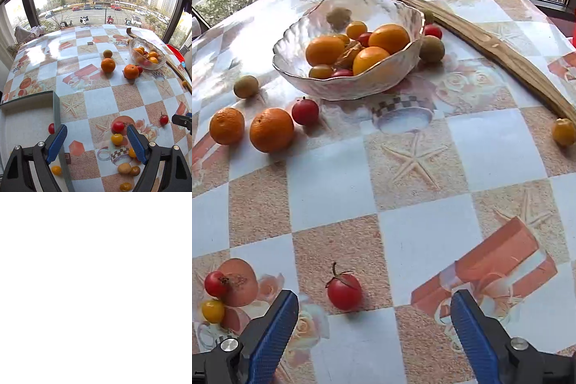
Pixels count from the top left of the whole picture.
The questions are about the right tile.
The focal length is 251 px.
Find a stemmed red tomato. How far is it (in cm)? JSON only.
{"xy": [344, 292], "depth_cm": 14.8}
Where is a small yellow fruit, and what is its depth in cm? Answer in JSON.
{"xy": [564, 131], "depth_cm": 13.8}
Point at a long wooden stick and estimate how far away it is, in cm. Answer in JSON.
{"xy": [534, 74], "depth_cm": 15.4}
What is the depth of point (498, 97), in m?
0.169
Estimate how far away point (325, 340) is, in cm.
16.3
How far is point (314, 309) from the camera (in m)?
0.169
